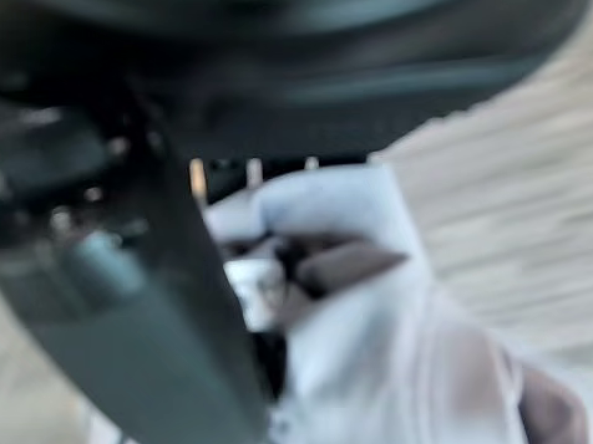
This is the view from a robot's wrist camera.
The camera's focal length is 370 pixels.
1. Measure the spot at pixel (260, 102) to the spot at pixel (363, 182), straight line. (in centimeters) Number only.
5.7
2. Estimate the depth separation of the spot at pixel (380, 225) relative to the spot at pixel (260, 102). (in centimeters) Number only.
5.1
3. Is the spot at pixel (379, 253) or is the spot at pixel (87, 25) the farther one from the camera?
spot at pixel (379, 253)
